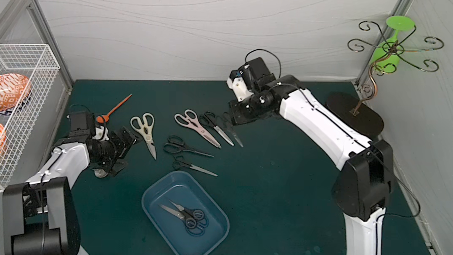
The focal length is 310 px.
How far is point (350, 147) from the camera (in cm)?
54.2
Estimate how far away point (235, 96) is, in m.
0.821
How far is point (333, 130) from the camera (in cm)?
57.4
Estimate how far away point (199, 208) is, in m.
0.901
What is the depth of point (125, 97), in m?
1.176
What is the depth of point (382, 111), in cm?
111.1
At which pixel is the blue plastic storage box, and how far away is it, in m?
(179, 187), 0.942 m
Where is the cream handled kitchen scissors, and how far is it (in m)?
(144, 124), 1.095 m
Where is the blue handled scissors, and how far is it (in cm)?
(200, 227), 86.1 cm
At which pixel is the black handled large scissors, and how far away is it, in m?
(189, 217), 0.873 m
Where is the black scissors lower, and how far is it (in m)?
(180, 162), 1.004 m
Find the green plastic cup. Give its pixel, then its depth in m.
(386, 56), 0.898 m
